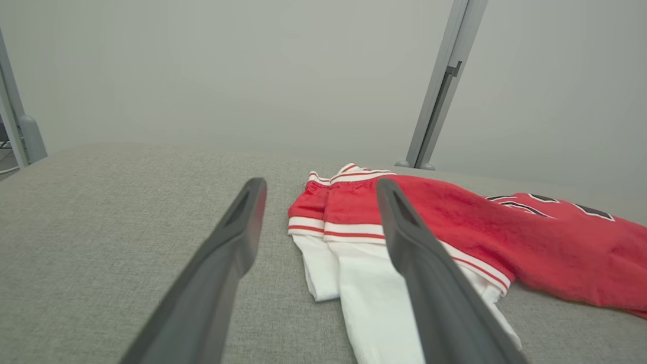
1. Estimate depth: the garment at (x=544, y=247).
24cm.
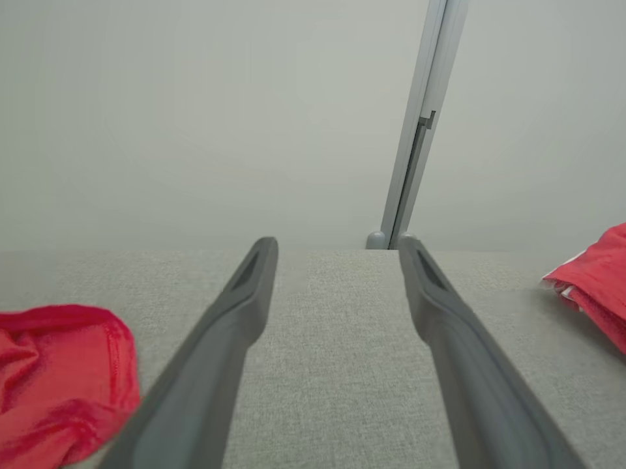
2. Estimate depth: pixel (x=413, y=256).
9cm.
